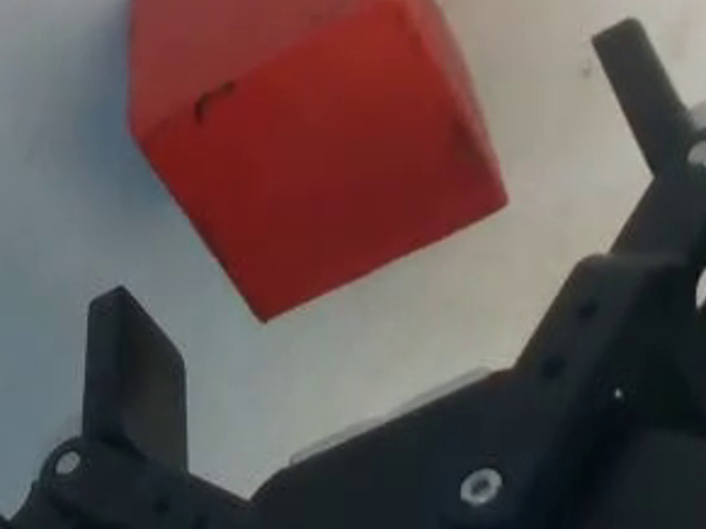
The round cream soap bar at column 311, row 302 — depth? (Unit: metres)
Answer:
Round cream soap bar not visible.
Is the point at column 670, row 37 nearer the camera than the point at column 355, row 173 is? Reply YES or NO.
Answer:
NO.
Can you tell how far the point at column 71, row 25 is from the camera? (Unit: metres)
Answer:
0.287
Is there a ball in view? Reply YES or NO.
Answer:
NO.
